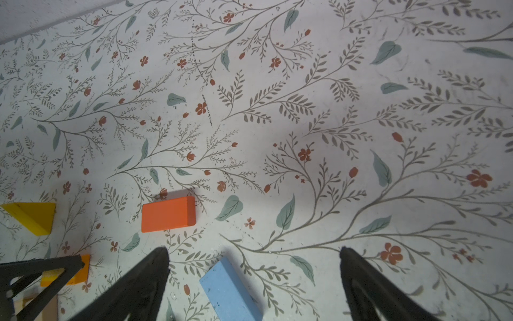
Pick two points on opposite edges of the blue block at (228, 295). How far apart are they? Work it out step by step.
True size ≈ 3.4 cm
Edge pixels: (212, 305), (246, 286)
Size in pixels = √((246 - 212)² + (305 - 286)²) = 39 px
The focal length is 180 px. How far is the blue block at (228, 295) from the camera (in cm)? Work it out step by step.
Distance = focal length · true size / size in pixels = 180 · 3.4 / 39 = 15.7 cm
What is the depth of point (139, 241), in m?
0.214
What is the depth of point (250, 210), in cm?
18.9
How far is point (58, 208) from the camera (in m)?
0.262
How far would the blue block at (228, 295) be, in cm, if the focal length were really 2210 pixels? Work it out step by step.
Distance = focal length · true size / size in pixels = 2210 · 3.4 / 39 = 192.7 cm
